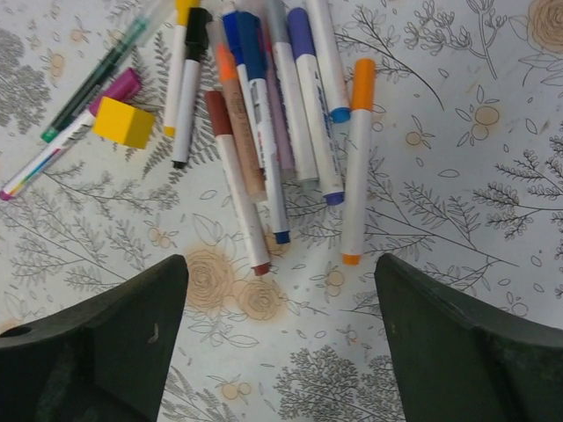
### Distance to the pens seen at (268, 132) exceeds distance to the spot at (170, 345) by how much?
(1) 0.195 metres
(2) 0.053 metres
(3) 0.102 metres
3

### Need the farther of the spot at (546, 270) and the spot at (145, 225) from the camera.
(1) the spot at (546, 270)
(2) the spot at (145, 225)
2

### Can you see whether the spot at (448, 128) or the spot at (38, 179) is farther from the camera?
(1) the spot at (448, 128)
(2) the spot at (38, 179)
2

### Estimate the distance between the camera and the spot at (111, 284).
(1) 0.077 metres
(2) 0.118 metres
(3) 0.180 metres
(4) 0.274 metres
4

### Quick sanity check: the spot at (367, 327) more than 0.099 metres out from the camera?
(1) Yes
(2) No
1

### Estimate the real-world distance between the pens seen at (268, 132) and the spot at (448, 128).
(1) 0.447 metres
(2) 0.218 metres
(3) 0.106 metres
3

